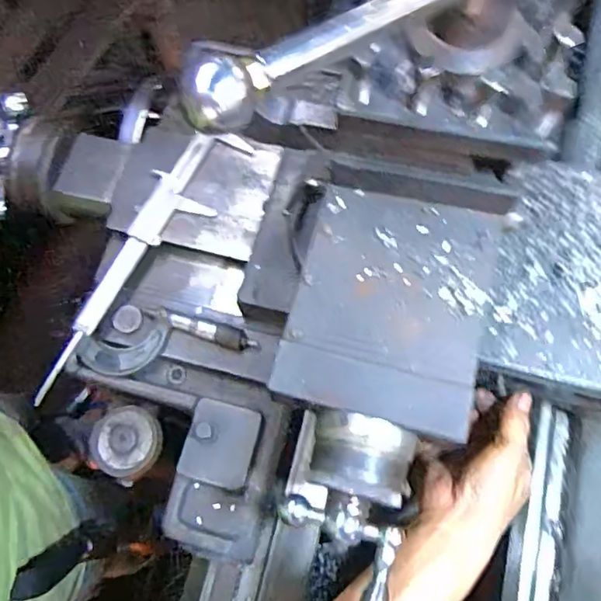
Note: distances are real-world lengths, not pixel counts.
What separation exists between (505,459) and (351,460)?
139 mm

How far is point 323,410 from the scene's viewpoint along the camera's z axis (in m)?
0.371

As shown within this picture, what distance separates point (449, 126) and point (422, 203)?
0.083m

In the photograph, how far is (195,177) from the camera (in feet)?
1.730

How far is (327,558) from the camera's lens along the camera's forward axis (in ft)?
1.574

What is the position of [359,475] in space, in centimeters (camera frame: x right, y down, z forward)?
(3.7, 10.8, 35.3)

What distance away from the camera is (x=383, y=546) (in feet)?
1.195

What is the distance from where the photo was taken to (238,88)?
0.233 m

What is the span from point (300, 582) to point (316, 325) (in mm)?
233

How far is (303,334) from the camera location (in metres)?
0.382

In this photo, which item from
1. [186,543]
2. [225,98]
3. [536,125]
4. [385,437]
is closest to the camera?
[225,98]

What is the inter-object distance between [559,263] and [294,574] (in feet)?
1.097

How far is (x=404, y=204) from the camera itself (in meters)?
0.414

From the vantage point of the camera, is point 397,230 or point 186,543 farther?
point 186,543

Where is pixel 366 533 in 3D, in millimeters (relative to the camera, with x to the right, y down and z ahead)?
(43, 150, 370)

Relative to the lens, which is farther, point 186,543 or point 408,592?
point 186,543

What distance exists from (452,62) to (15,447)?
52.9 centimetres

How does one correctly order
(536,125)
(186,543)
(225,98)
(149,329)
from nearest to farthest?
(225,98) → (536,125) → (186,543) → (149,329)

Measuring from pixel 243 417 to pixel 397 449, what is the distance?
155mm

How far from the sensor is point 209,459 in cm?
46.5

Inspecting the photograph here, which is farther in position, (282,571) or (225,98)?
(282,571)

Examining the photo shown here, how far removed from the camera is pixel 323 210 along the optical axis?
0.418 metres

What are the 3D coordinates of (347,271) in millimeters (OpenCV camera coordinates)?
(33, -20, 399)
